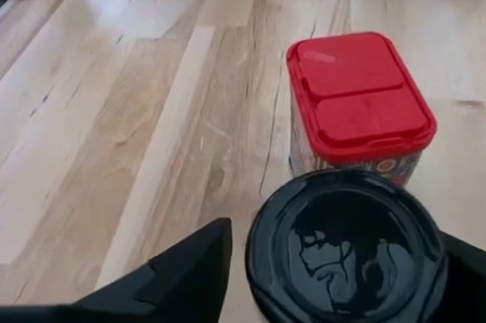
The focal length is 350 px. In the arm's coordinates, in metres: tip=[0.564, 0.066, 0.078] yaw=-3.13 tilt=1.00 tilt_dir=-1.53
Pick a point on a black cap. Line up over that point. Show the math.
Black cap: at (346, 258)
Where the gripper would land: (322, 235)
Offset right in the image ≈ 0.003 m
Offset up in the image ≈ -0.020 m
Image right, in the arm's axes = (cos(yaw), sin(yaw)) = (cos(-3.13), sin(-3.13)) = (-1.000, -0.012)
Image up, in the arm's axes = (-sin(yaw), cos(yaw)) = (0.012, -1.000)
Move = offset right × image right + offset up × image up = 0.003 × (-1.000, -0.012) + (-0.020) × (0.012, -1.000) = (-0.003, 0.020) m
Goal = tip + move = (0.564, 0.066) + (-0.003, 0.020) = (0.561, 0.086) m
Length of the move = √((-0.003)² + 0.020²) = 0.02022 m
Lined up to begin with (within 0.02 m)? 0.02022 ≥ 0.02, so no
